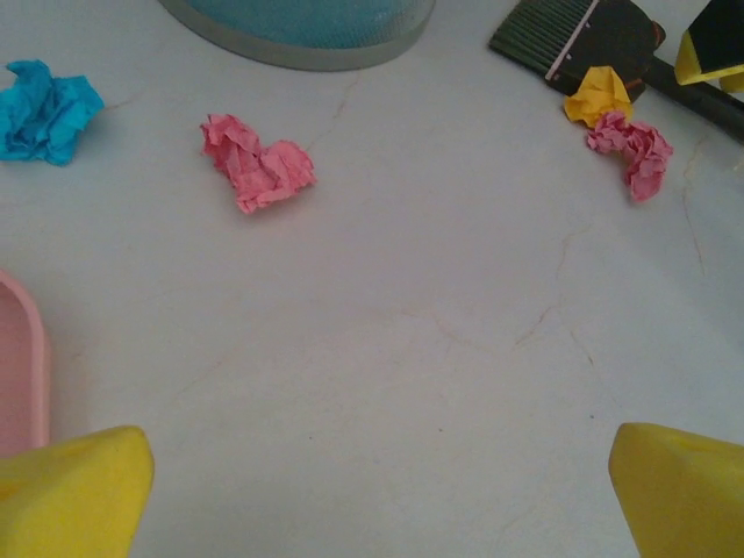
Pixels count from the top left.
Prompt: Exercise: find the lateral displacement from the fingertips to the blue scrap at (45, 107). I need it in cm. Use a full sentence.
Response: The lateral move that lines the hand up with the blue scrap at (45, 107) is 16.1 centimetres to the left.

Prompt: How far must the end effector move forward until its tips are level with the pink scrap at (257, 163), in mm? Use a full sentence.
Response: The forward offset of the pink scrap at (257, 163) from the gripper's fingertips along the gripper's pointing direction is 162 millimetres.

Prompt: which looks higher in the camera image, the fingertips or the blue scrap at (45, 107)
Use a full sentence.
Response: In the camera image, the blue scrap at (45, 107) appears higher than the fingertips.

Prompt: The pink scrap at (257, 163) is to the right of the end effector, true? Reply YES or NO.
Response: NO

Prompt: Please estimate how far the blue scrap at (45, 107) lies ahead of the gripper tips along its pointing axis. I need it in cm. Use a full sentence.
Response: In the pointing direction, the distance still to close between the jaws and the blue scrap at (45, 107) is 16.3 centimetres.

